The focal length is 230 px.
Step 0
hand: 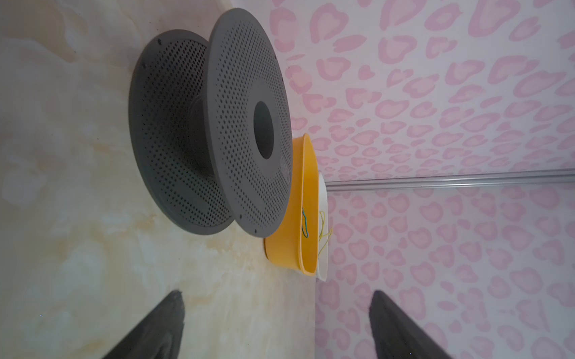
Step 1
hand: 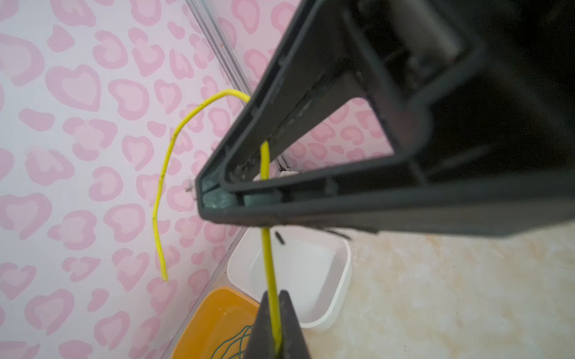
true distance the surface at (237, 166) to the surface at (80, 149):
45.2 centimeters
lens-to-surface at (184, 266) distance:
52.9 centimeters
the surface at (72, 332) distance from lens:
37.4 centimeters
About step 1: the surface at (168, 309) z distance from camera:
50.5 centimeters
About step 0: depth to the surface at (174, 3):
20.4 centimeters
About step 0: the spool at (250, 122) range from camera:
19.5 centimeters
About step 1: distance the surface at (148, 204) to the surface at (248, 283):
26.4 centimeters
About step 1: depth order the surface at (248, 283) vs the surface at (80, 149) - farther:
the surface at (248, 283)
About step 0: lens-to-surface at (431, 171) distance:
82.2 centimeters
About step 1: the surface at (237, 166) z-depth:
7.3 centimeters
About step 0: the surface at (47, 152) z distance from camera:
11.1 centimeters
